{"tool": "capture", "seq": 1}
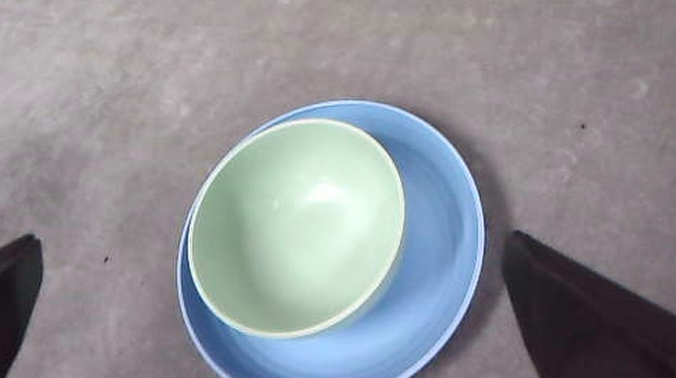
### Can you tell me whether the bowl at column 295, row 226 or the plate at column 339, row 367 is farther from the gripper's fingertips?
bowl

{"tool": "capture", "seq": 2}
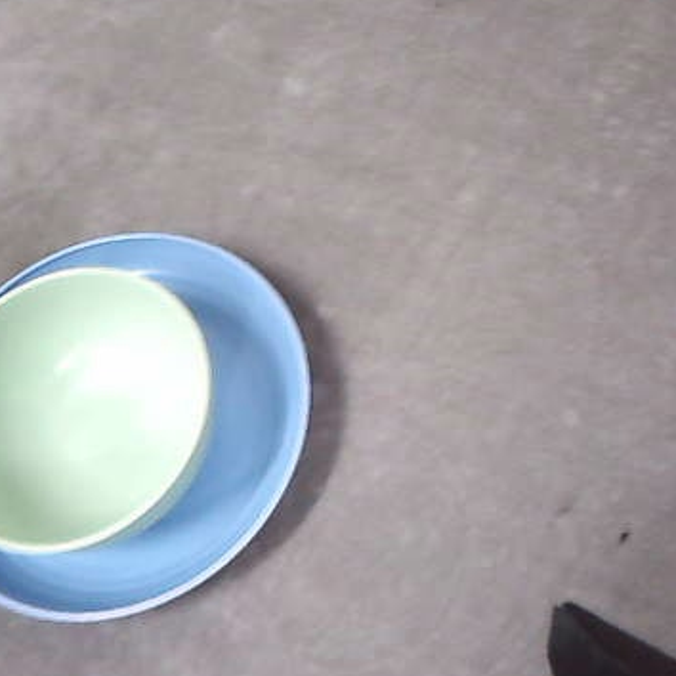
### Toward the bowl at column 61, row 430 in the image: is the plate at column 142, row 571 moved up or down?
up

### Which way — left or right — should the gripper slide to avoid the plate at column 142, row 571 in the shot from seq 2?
right

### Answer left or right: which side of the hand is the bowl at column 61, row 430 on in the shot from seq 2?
left

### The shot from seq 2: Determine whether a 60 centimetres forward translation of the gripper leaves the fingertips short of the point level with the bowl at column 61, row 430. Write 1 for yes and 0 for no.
0

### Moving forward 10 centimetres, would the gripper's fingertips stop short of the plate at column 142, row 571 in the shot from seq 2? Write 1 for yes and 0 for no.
1

